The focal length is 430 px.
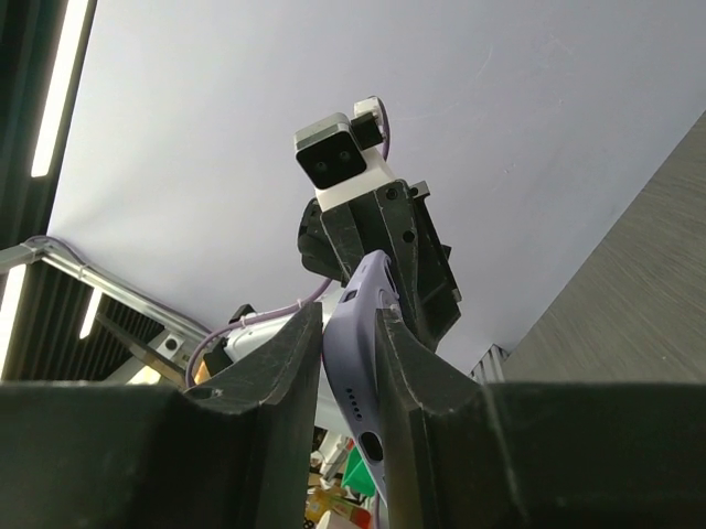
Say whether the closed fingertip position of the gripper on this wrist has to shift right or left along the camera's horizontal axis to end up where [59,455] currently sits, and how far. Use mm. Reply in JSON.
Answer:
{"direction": "left", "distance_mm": 18}

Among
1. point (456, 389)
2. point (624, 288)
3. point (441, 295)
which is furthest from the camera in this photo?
point (624, 288)

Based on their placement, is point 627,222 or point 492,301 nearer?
point 627,222

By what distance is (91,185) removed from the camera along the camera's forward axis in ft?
2.775

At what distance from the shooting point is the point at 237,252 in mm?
852

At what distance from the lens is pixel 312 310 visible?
5.38 inches

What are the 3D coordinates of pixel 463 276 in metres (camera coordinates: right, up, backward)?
(0.204, -0.022, -0.807)

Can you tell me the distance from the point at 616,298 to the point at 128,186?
2.798 ft

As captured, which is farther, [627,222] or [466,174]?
[466,174]

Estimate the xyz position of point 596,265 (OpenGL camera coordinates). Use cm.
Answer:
(36.8, -0.1, -65.3)

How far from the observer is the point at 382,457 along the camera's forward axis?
13.9cm

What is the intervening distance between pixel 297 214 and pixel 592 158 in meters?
0.511

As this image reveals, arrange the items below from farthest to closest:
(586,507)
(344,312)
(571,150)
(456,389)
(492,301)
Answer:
(492,301) → (571,150) → (344,312) → (456,389) → (586,507)

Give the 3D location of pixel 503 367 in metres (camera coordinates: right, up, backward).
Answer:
(0.265, -0.184, -0.765)

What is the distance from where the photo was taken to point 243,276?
87.0 centimetres

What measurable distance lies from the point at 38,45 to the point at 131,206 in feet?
5.959

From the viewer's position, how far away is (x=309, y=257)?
1.318ft

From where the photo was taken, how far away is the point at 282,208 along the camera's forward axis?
0.803 m

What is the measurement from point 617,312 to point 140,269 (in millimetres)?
862

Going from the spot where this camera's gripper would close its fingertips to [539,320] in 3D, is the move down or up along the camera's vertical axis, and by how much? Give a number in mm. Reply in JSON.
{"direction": "down", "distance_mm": 77}

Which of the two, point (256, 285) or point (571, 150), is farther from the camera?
point (256, 285)

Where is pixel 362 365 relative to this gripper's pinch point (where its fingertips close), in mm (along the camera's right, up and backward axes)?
(5, -14, 11)

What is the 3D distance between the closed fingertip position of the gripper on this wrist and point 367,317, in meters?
0.013

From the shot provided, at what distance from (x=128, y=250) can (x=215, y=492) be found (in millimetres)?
955

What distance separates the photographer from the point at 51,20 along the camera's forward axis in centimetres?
201.4

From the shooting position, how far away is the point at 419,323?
0.235 m

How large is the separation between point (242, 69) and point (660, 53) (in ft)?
2.124
